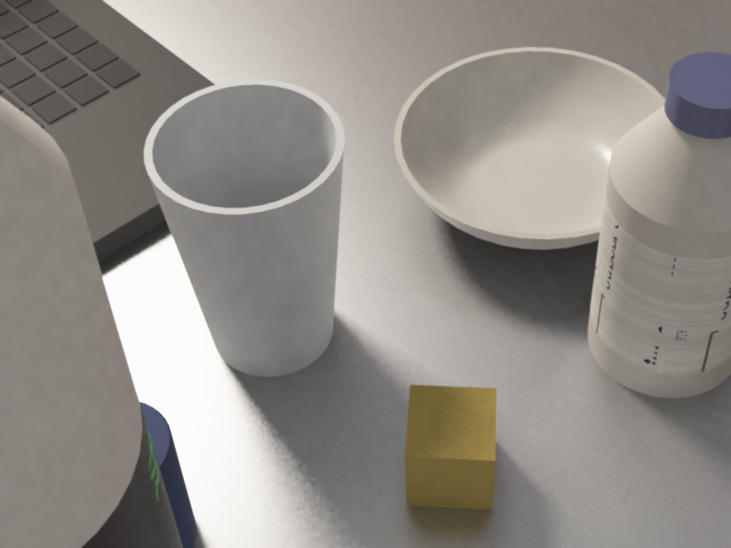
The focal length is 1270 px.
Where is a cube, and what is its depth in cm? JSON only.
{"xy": [451, 447], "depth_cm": 45.5}
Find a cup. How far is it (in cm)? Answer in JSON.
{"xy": [260, 250], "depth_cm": 45.3}
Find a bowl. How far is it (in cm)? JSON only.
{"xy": [521, 142], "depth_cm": 60.5}
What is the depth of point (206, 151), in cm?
49.6
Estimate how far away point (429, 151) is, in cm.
58.7
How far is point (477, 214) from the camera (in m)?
0.57
